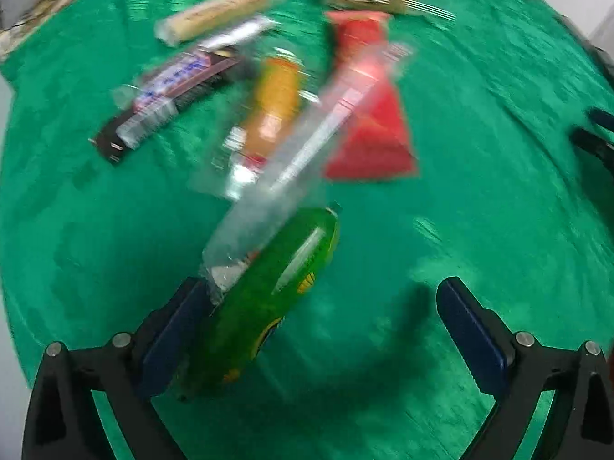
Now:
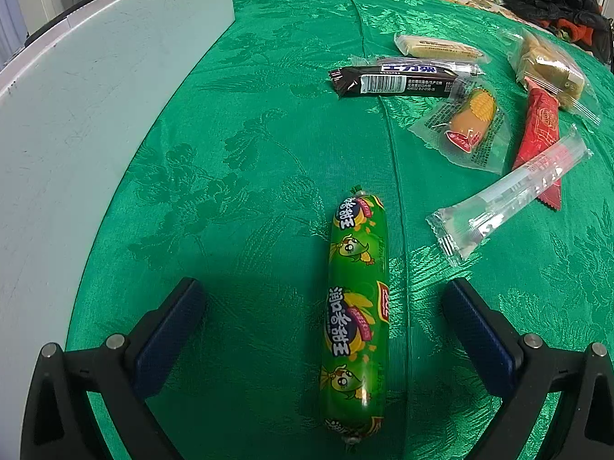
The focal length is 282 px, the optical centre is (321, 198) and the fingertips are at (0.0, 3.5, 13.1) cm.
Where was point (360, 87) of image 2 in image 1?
[126, 144]
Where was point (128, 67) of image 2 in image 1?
out of view
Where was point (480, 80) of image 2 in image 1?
[272, 40]
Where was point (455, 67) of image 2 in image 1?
[237, 34]
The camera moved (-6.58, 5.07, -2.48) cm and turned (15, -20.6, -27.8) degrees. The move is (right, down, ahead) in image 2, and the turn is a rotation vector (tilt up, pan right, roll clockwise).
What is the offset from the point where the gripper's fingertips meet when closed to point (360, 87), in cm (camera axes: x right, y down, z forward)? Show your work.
Same point in image 1: (126, 144)
Lens distortion: too large to triangulate
Estimated depth ~ 18.5 cm
Right of the camera ~ 2.8 cm
Down from the camera ~ -7.8 cm
Offset = (right, down, depth) - fingertips = (2.8, -7.8, 18.5) - (0.0, 3.5, 13.1) = (2.8, -11.3, 5.4) cm
Would closing now pinch that exact spot? no
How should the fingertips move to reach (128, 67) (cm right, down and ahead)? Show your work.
Same point in image 1: out of view, so can't triangulate
Estimated depth ~ 13.8 cm
Right of the camera ~ -12.7 cm
Down from the camera ~ -8.6 cm
Offset = (right, down, depth) - fingertips = (-12.7, -8.6, 13.8) - (0.0, 3.5, 13.1) = (-12.7, -12.1, 0.7) cm
Would closing now pinch that exact spot? no
